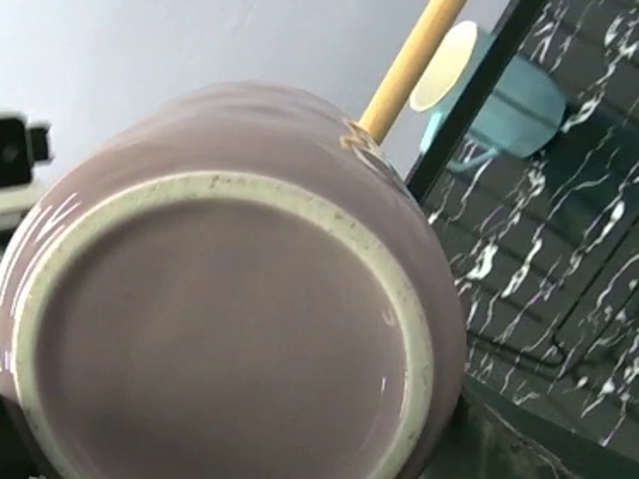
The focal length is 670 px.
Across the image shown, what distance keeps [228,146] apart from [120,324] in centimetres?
3.3

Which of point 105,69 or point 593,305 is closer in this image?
point 593,305

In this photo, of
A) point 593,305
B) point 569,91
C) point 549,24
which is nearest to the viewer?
point 593,305

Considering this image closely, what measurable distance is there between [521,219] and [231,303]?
514 millimetres

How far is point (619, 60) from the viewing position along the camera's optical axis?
57.4 centimetres

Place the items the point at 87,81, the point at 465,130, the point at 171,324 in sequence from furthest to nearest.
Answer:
the point at 87,81 > the point at 465,130 > the point at 171,324

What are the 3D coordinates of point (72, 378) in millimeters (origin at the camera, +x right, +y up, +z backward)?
(-41, -23, -106)

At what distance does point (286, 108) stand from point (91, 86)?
694 mm

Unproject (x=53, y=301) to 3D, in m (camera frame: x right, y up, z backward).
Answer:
(-0.042, -0.010, -0.101)

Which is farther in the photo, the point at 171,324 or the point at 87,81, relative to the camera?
the point at 87,81

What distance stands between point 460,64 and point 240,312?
0.489 meters

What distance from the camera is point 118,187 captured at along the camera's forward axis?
9.7 centimetres

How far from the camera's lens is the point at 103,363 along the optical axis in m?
0.106

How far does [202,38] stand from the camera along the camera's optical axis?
762mm

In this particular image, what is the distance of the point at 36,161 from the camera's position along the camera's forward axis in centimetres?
37.6

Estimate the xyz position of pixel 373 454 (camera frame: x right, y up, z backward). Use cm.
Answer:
(0.9, -3.6, -11.1)

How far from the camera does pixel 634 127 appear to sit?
0.523 metres

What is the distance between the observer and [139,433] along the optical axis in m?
0.109

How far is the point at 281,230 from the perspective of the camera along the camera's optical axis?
4.01 inches

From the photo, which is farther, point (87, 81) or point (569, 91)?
point (87, 81)

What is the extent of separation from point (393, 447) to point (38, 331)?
0.061 m

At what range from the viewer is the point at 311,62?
797mm
